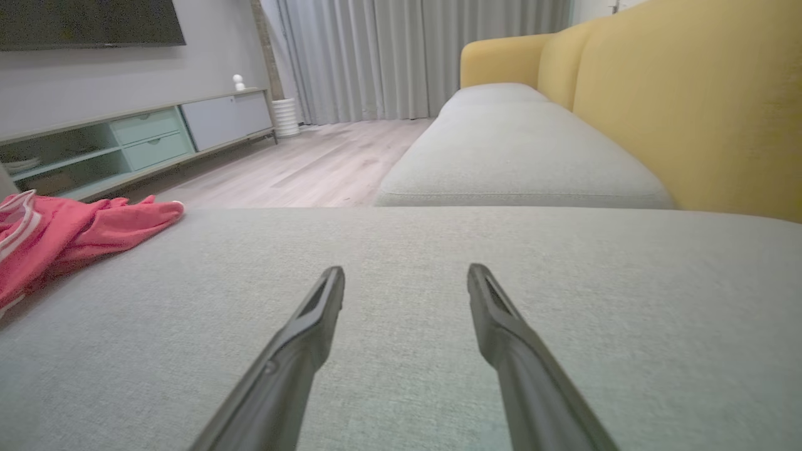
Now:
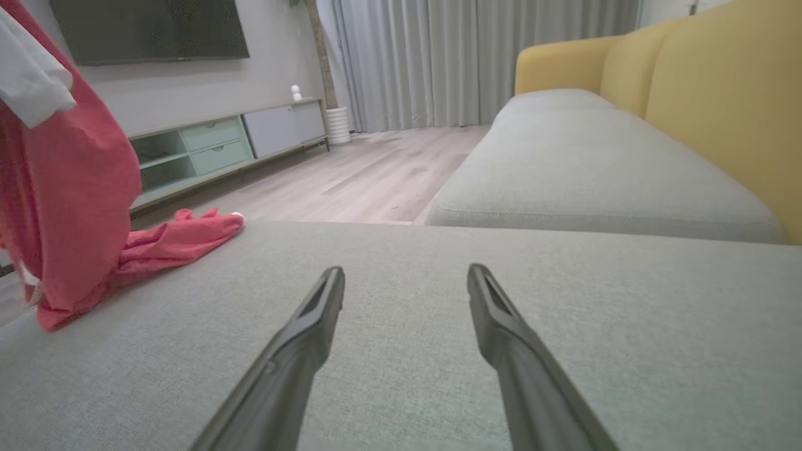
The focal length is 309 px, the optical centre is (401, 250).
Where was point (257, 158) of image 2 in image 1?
[198, 151]
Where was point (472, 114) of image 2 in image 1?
[422, 107]
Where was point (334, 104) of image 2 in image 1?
[281, 95]
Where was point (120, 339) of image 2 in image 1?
[60, 321]
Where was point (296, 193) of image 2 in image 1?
[242, 187]
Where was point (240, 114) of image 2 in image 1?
[178, 104]
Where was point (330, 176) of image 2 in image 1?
[279, 169]
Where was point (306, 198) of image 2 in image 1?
[254, 191]
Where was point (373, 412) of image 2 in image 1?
hidden
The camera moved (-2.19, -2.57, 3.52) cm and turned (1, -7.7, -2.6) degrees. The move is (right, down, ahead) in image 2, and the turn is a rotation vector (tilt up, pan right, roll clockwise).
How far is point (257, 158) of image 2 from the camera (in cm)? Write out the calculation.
Match in image 1: (198, 151)
Lens distortion: small
With the camera's turn undone = (198, 151) rotated by (-1, 7.7, 2.6) degrees = (258, 156)
Shift in y = 156 - 158 = -2 px, too small to triangulate
Depth by eye: about 229.8 cm
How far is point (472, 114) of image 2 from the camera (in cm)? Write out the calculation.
Match in image 1: (422, 107)
Lens distortion: small
With the camera's turn undone = (422, 107) rotated by (-1, 7.7, 2.6) degrees = (470, 113)
Shift in x = 470 - 472 = -2 px, too small to triangulate
Depth by eye: about 342.7 cm
